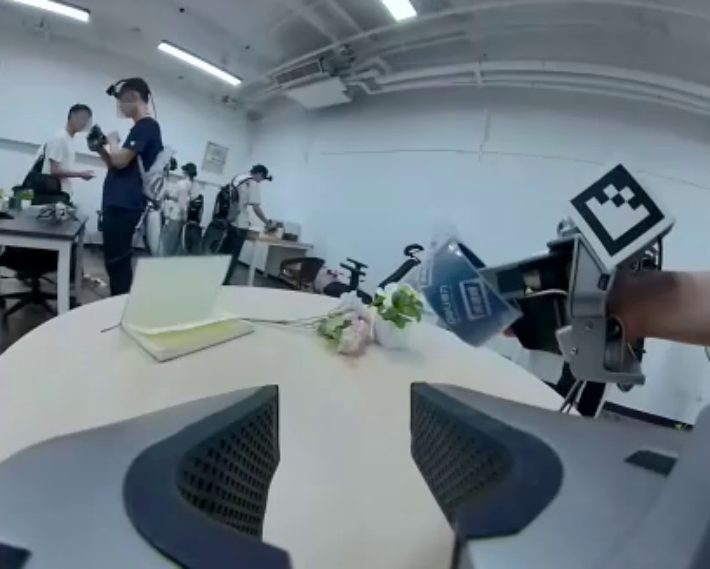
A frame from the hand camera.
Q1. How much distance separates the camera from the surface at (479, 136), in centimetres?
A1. ~252.3 centimetres

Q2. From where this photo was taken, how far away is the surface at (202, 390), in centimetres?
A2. ~31.0 centimetres

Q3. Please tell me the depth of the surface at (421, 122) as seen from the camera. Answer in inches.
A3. ~113.8 inches

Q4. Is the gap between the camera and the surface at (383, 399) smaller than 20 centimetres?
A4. no

